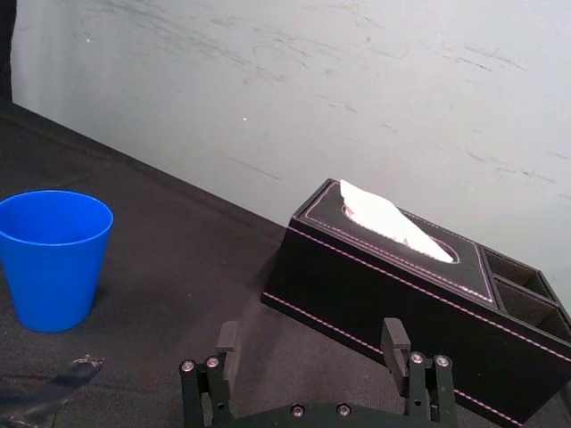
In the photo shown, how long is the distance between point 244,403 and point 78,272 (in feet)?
0.451

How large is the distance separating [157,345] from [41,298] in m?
0.082

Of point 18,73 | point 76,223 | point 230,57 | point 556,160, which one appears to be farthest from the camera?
point 18,73

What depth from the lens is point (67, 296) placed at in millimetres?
221

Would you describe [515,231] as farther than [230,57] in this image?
No

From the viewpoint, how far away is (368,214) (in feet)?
1.029

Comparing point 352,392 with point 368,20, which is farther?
point 368,20

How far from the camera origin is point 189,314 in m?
0.288

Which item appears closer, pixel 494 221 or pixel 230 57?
pixel 494 221

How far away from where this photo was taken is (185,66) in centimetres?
69.7

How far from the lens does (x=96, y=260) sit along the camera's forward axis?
22.4 centimetres

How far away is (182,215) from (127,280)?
12.6cm

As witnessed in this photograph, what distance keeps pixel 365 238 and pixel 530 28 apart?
1.490ft

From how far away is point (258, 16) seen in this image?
618mm

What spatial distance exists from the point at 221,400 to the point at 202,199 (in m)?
0.342

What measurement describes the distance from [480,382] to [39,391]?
1.019 feet

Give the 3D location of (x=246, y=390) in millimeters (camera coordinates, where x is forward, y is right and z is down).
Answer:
(246, -30, 120)

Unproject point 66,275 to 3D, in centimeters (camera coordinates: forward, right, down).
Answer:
(21.0, -13.4, 3.4)

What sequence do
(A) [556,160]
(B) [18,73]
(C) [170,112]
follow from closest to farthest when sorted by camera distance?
(A) [556,160], (C) [170,112], (B) [18,73]

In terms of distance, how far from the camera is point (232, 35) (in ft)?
2.116

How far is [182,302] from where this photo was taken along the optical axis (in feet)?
0.970

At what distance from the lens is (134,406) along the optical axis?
0.213m

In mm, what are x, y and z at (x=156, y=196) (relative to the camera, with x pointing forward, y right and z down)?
(427, -161, -28)
